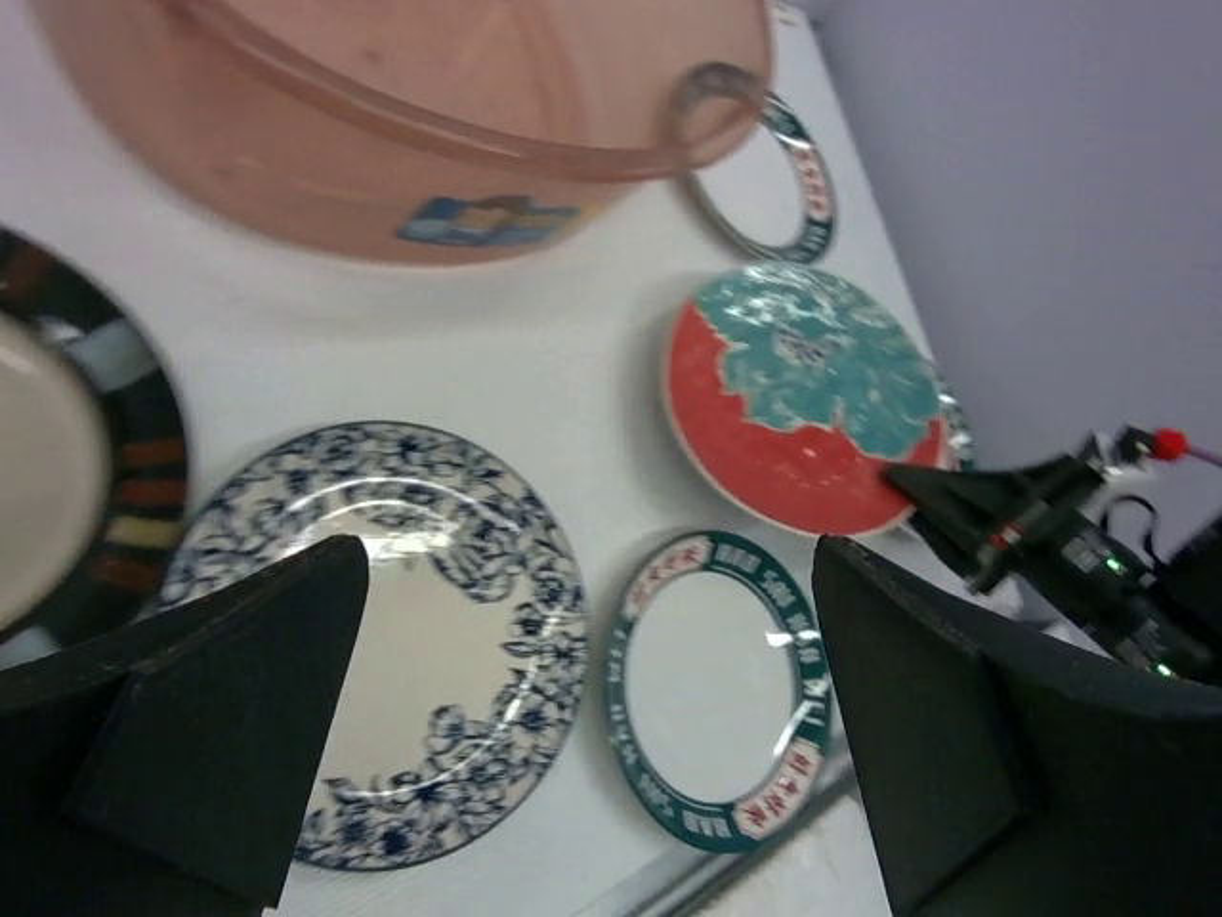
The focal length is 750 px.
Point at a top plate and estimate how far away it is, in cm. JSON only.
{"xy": [799, 386], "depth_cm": 55.1}
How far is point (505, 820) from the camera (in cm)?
37.4
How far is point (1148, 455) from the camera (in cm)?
48.4
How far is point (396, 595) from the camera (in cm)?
38.7
